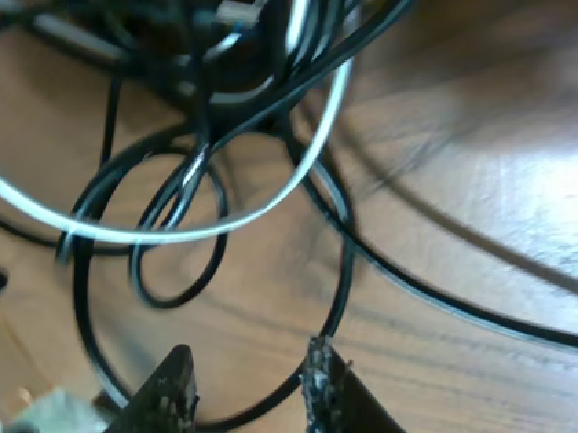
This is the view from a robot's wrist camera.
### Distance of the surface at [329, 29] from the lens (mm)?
114

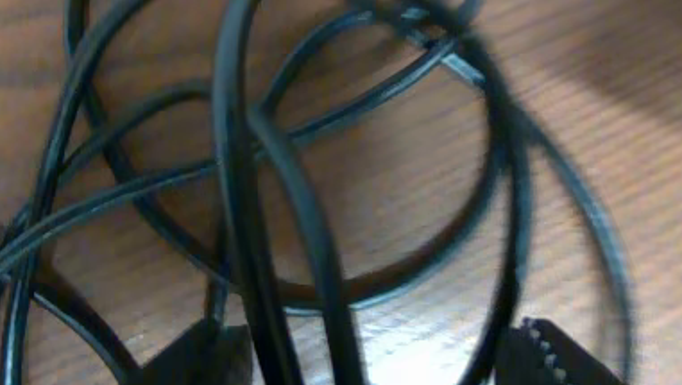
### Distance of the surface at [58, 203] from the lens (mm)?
147

